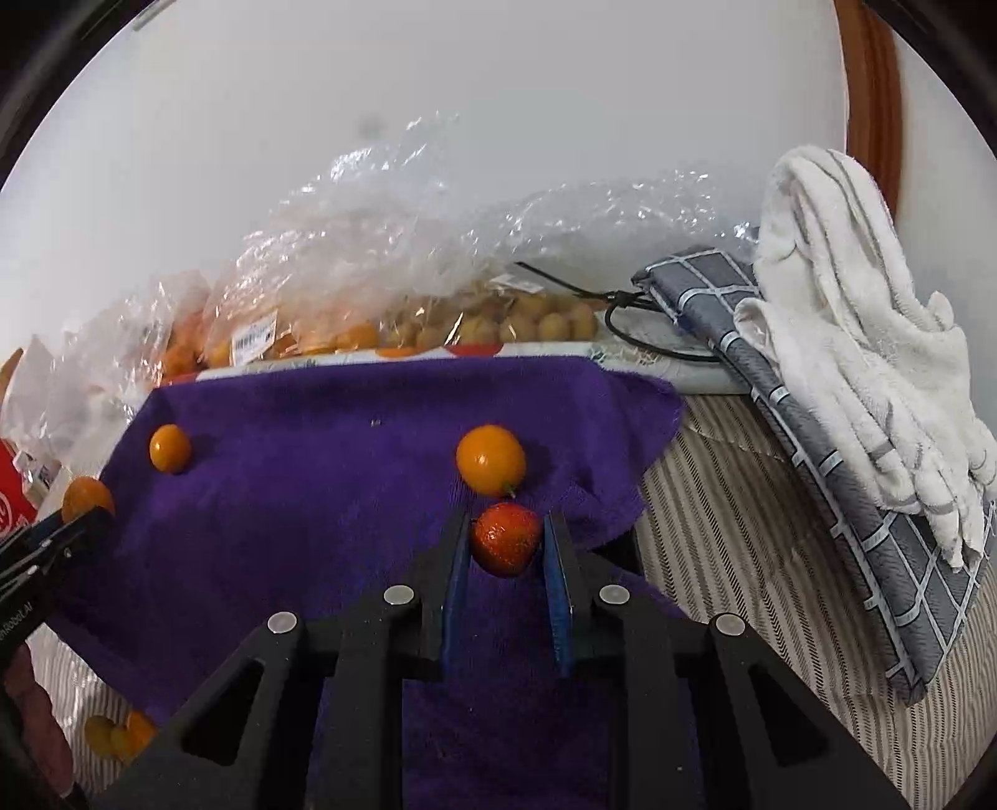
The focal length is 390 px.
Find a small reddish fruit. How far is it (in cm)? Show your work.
Location: (505, 539)
Edge pixels: (486, 571), (521, 505)
Size in the image = sqrt((521 - 486)^2 + (571 - 505)^2) = 75 px
Real size ≈ 2.2 cm
Depth = focal length * real size / size in the image = 390 * 2.2 / 75 = 11.4 cm
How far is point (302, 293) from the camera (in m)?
0.268
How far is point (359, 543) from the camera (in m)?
0.160
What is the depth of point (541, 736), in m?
0.097
